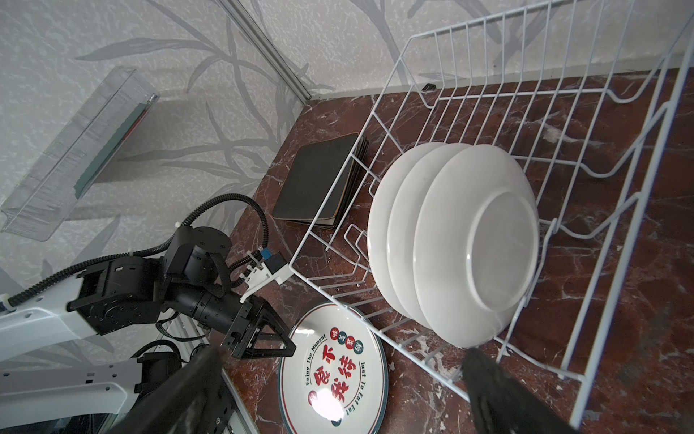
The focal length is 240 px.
**What distance separates the spot at (208, 306) from the camera (centimetres)? Leave out the unit.**
35.3

**Depth-wise, which is further back, the spot at (562, 415) or the spot at (242, 86)?**
spot at (242, 86)

**what is distance of the spot at (484, 36) to the camera
Use centimetres. Leave out the unit.**
43.1

**Depth reading at the spot at (479, 50) (centimetres)? Leave out the unit.**
45.3

**What's the 3D distance the spot at (479, 50) to the spot at (562, 415) (centimetres)? Leave out the unit.**
52.2

